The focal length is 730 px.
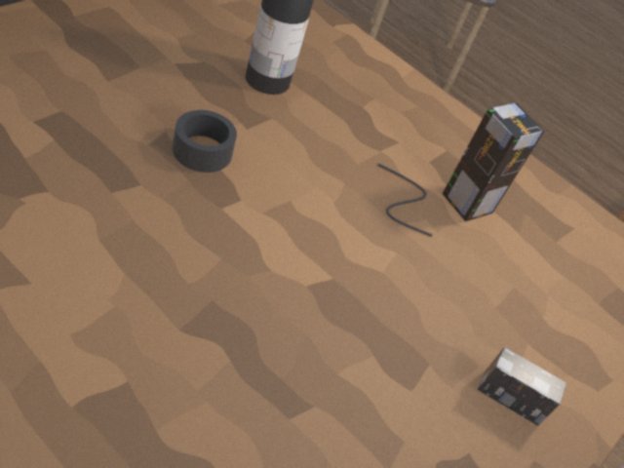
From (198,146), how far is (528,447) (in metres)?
0.663

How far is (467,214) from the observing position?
1266mm

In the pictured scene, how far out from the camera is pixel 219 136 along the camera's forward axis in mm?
1242

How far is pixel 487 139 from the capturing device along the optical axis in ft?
3.885

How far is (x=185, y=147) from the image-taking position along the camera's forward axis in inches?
45.99

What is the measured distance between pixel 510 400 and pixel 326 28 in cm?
90.8

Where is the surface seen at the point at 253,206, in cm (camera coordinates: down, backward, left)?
(-4.5, -117.4, 9.5)

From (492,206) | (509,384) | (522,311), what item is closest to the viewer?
(509,384)

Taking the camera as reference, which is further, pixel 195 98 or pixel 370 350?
pixel 195 98

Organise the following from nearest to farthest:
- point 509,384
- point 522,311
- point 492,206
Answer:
point 509,384 → point 522,311 → point 492,206

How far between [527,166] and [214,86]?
62.3 centimetres

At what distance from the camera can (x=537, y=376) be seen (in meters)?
1.005

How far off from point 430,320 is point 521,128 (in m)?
0.337

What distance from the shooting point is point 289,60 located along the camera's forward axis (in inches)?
52.40

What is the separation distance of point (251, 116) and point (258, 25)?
0.160 metres

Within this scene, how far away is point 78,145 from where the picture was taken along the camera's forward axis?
116.7 centimetres

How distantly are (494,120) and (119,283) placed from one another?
62.8 centimetres

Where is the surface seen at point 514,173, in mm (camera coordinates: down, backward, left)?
(-102, -1228, -340)

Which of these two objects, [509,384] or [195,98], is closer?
[509,384]

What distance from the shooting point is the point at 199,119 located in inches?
48.17

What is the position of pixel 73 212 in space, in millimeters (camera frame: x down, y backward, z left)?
(-32, -1076, 351)

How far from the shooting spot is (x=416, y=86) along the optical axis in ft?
4.984

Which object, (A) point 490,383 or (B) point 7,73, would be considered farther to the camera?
(B) point 7,73
